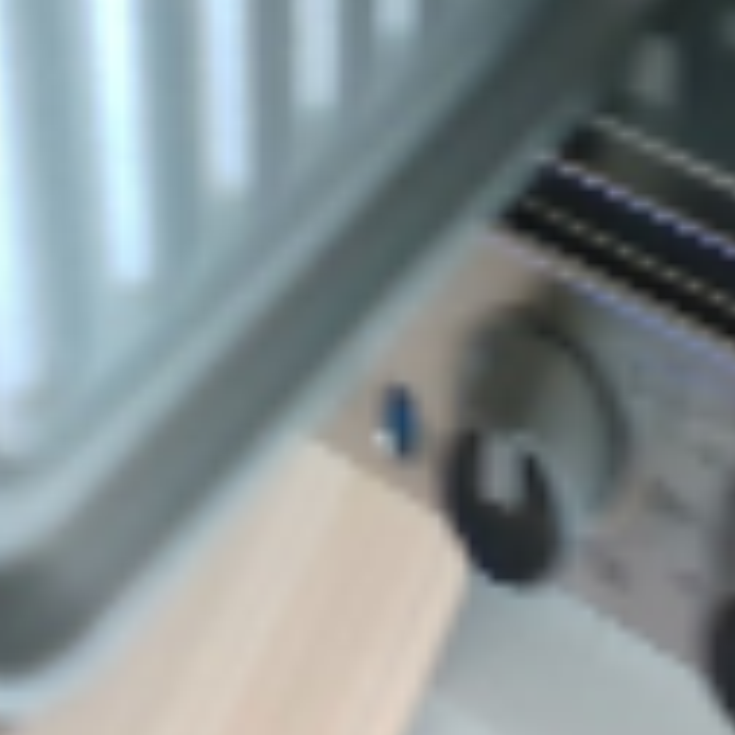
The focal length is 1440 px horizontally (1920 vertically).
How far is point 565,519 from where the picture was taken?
0.969 ft

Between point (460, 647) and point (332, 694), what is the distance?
0.627 ft

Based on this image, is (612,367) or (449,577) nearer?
(612,367)

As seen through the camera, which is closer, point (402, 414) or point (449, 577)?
point (402, 414)

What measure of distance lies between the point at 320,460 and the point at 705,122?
0.897 ft

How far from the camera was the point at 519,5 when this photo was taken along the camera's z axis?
29.4 centimetres

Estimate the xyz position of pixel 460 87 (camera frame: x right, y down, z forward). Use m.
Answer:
(0.019, -0.042, 0.284)

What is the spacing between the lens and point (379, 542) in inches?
24.91

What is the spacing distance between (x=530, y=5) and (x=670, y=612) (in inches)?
4.11

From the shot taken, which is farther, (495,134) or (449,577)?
(449,577)

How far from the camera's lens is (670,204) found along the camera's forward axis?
0.287 meters

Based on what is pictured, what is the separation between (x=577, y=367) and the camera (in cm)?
29.7

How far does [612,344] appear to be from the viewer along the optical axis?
296 millimetres

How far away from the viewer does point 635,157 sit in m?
0.293

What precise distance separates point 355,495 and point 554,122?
0.318 metres

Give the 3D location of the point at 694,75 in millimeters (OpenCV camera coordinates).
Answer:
(69, -46, 303)

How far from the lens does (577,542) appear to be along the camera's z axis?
300mm
